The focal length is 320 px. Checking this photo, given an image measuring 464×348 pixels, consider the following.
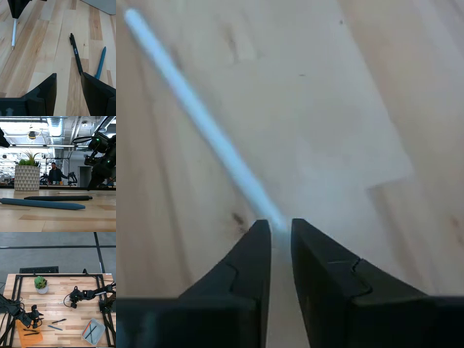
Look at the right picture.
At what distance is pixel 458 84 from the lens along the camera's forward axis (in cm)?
14.5

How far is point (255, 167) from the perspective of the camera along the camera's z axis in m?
0.126

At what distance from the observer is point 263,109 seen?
133mm

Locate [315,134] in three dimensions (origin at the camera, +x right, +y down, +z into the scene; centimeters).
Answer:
(1.0, -1.6, 13.2)

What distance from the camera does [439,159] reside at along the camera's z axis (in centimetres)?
13.4

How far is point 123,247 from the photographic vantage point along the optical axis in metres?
0.111

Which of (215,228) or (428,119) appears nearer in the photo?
(215,228)

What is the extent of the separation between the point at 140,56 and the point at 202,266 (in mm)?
96

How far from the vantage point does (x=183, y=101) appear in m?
0.130

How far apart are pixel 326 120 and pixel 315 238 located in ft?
0.202

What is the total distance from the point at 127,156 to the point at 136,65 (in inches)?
1.71

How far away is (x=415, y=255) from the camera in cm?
12.2

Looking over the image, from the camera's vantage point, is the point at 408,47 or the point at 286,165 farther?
the point at 408,47

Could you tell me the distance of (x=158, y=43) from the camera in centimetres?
13.7

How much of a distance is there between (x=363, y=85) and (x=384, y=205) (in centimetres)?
5.2

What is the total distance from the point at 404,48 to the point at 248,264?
12.4cm

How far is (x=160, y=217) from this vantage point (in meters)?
0.116

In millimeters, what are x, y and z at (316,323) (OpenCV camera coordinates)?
(6, 38, 81)

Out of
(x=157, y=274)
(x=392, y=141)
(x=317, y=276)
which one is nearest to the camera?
(x=317, y=276)

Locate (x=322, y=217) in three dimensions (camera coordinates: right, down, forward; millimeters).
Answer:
(12, 16, 123)

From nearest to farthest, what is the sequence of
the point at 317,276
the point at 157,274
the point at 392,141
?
the point at 317,276 < the point at 157,274 < the point at 392,141

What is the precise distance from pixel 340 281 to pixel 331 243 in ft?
0.065

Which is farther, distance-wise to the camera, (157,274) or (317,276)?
(157,274)
